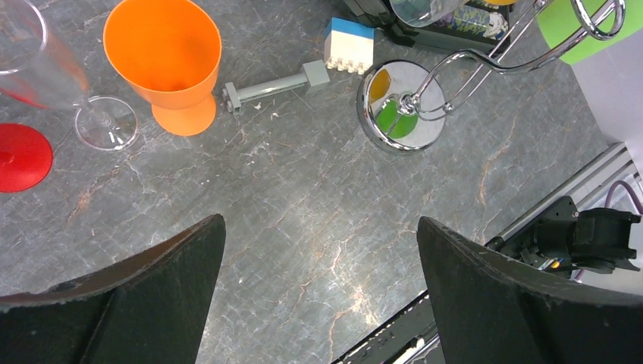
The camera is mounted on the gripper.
Prompt: From the viewpoint of the camera, is the blue-white block at column 349, row 42 to the right or left of the orange cup at column 161, row 37?
Response: right

Prompt: Depth from the camera, the orange cup at column 161, row 37 as reference: is the blue-white block at column 349, row 42 closer or farther?
Response: farther

Prompt: Is the blue-white block at column 349, row 42 narrow enough for the jaws at an opening of 3.6 centimeters? Write 1 for yes and 0 for no.
Response: 0

